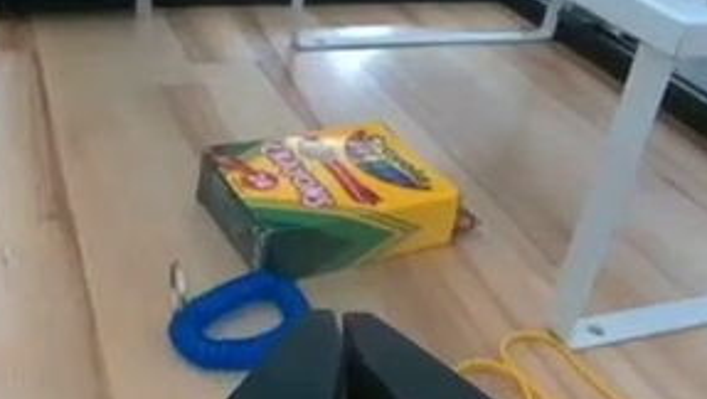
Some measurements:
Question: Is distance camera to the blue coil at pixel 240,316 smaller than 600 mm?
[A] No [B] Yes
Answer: B

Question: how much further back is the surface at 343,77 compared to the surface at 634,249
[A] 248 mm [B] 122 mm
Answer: B

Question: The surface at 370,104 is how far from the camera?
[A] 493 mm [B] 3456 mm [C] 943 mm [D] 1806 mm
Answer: A

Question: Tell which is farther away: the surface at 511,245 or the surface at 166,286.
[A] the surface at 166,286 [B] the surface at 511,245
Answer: B

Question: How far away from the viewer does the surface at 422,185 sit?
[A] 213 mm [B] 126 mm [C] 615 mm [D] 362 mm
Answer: D

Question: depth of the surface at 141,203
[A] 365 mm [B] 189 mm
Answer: A

